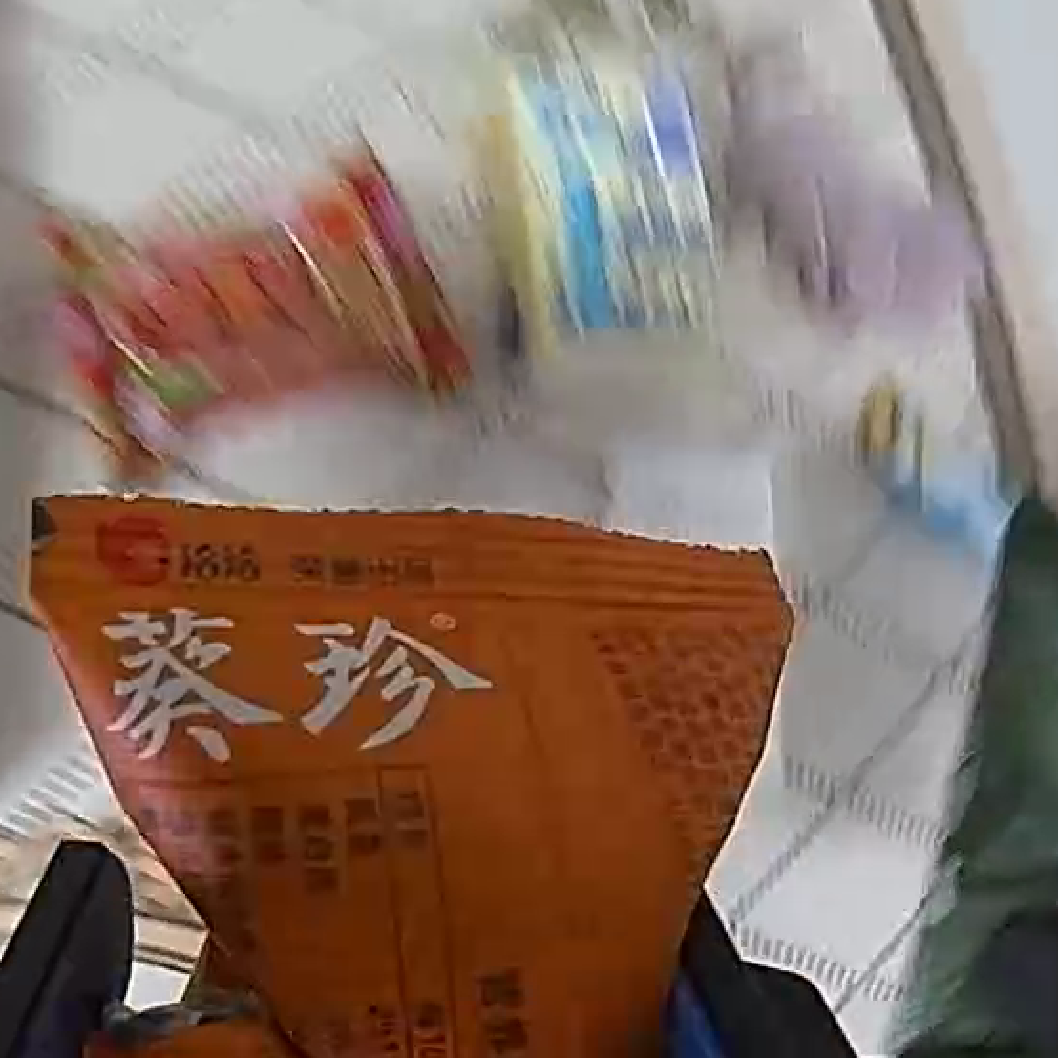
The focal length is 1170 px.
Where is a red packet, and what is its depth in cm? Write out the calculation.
Location: (256, 310)
Opposite edges: (67, 356), (432, 264)
Span in pixels = √((432 − 67)² + (356 − 264)²) = 376 px
Actual span ≈ 11.5 cm
Depth = focal length × actual span ÷ span in pixels = 1170 × 11.5 ÷ 376 = 35.8 cm
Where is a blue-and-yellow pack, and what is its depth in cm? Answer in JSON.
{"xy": [604, 195], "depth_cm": 32.9}
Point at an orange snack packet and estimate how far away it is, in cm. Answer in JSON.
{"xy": [432, 789], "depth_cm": 9.9}
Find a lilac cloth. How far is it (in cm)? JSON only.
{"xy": [850, 212], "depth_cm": 40.1}
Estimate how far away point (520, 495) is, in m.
0.355
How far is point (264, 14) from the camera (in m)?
0.359
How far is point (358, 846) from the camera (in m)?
0.097
